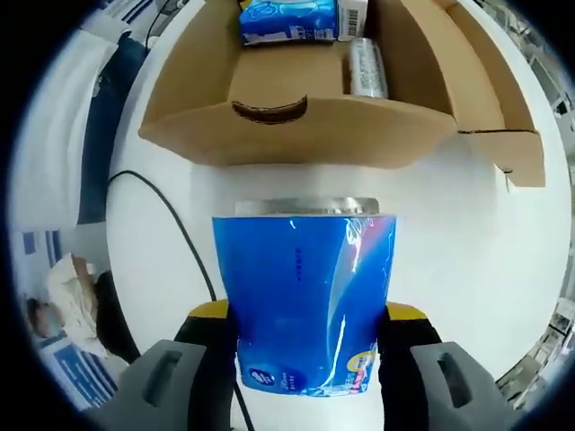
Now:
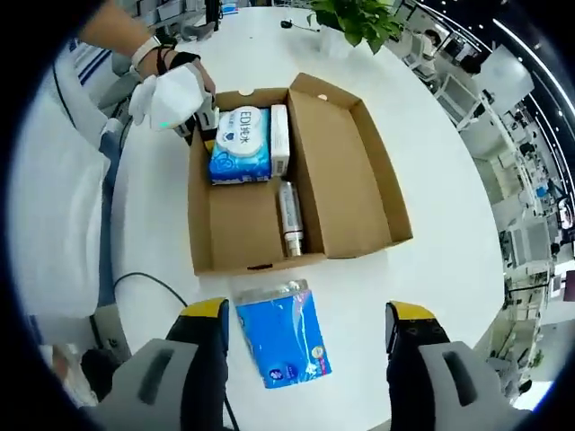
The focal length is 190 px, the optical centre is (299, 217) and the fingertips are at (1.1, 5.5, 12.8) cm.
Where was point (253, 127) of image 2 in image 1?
out of view
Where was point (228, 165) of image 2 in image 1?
[268, 11]
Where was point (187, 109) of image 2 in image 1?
out of view
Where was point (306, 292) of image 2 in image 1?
[379, 218]
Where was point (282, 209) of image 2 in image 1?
[353, 68]
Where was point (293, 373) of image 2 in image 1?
[295, 384]
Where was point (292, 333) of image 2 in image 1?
[322, 315]
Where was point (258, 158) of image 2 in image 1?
[317, 4]
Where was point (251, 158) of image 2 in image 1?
[305, 3]
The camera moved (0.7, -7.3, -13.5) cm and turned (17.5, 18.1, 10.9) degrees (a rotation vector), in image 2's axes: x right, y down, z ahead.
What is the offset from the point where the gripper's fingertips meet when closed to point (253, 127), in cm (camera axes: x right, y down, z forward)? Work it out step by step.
In image 1: out of view, so can't triangulate
Estimated depth ~ 27.7 cm
Right of the camera ~ -7.4 cm
Down from the camera ~ -14.6 cm
From the fingertips = (right, down, depth) - fingertips = (-7.4, -14.6, 27.7) - (1.1, 5.5, 12.8) = (-8.5, -20.1, 14.9) cm
If I closed now, would that point be between the fingertips? no
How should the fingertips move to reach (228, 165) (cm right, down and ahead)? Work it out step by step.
In image 1: (268, 11)
Lens distortion: too large to triangulate
Estimated depth ~ 26.4 cm
Right of the camera ~ -10.6 cm
Down from the camera ~ -7.8 cm
From the fingertips = (right, down, depth) - fingertips = (-10.6, -7.8, 26.4) - (1.1, 5.5, 12.8) = (-11.7, -13.3, 13.6) cm
If I closed now, would that point be between the fingertips? no
